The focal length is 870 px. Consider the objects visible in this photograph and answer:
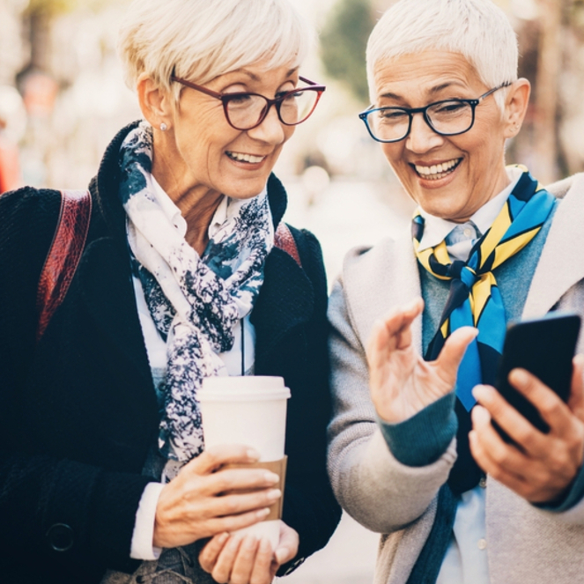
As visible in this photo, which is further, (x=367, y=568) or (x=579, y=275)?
(x=367, y=568)

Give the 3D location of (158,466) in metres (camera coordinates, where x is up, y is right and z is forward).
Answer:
(-0.41, -0.31, 2.04)

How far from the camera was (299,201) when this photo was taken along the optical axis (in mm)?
38184

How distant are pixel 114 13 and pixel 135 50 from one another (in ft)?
77.2

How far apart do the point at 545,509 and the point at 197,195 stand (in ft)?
3.79

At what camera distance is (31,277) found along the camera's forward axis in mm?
1976

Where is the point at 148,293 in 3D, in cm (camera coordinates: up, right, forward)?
(0, -34, 209)

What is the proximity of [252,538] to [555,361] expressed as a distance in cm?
69

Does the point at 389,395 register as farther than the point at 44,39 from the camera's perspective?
No

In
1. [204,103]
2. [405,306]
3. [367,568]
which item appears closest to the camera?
[405,306]

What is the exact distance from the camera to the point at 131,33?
217 cm

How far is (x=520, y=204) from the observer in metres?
2.25

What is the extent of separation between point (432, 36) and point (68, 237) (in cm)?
103

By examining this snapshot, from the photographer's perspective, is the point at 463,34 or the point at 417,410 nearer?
the point at 417,410

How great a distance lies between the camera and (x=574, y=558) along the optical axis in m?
1.87

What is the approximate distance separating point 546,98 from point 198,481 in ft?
64.8

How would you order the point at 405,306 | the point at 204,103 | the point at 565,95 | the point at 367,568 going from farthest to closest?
the point at 565,95 → the point at 367,568 → the point at 204,103 → the point at 405,306

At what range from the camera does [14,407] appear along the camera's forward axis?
76.8 inches

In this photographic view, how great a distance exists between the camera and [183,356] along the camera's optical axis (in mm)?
2012

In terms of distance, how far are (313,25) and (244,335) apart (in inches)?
32.5

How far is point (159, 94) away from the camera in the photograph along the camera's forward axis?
2191 millimetres

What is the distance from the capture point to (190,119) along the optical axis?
84.3 inches

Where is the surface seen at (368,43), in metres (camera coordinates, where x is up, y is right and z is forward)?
(0.69, 0.21, 2.42)
